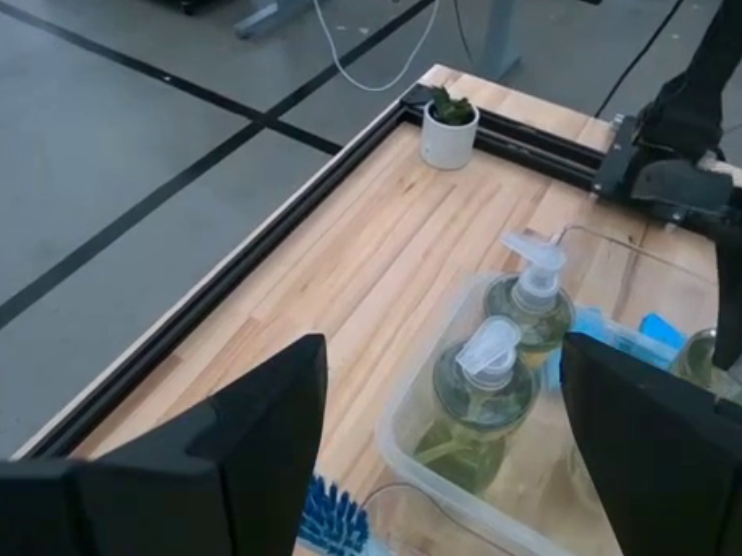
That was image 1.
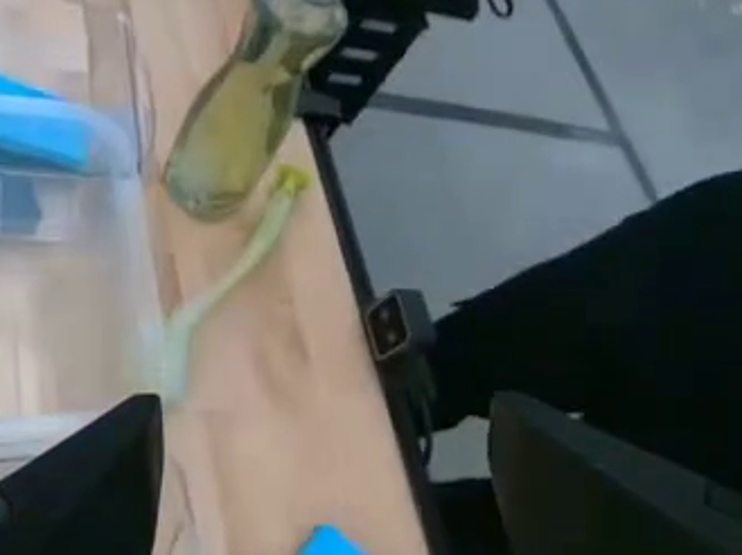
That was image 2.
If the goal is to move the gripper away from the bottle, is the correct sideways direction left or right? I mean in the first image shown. left
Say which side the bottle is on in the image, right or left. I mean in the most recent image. left
